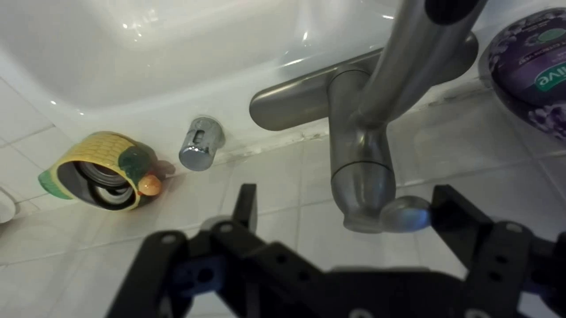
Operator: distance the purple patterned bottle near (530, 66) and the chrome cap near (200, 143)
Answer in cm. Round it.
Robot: 33 cm
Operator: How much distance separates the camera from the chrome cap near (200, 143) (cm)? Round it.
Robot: 39 cm
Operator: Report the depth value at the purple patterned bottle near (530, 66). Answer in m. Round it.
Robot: 0.27 m
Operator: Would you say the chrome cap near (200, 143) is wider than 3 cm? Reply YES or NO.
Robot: YES
